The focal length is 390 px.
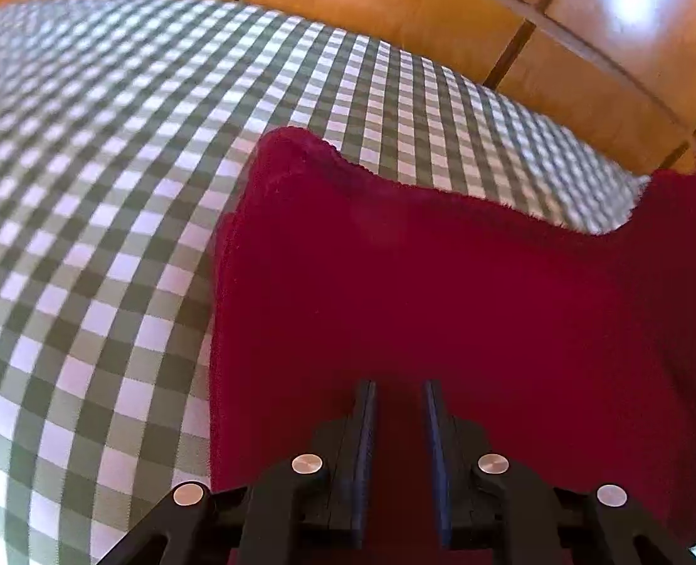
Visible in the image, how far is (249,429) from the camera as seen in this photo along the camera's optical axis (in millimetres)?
114

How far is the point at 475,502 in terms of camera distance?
6.6 centimetres

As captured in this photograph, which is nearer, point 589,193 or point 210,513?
point 210,513

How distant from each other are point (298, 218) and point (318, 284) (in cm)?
3.3

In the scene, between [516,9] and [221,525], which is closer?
[221,525]

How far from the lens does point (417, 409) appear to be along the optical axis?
13.6 cm

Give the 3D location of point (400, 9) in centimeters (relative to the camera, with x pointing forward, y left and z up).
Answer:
(42.2, -5.6, 36.4)

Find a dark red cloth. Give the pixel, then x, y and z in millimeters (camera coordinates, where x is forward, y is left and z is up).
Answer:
(464, 304), at (173, -54, -10)

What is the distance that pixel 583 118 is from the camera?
19.49 inches

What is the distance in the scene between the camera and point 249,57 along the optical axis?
0.30 meters

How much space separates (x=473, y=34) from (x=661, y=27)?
30.2 cm

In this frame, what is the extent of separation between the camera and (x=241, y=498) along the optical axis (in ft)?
0.24

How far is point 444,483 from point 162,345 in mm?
121

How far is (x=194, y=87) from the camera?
25.5cm

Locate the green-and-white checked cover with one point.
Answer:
(56,222)

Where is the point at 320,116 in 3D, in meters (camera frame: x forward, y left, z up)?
(0.276, 0.024, 0.126)

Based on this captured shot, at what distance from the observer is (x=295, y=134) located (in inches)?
7.93

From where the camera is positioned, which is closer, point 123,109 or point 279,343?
point 279,343

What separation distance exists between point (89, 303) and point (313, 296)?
0.10 m
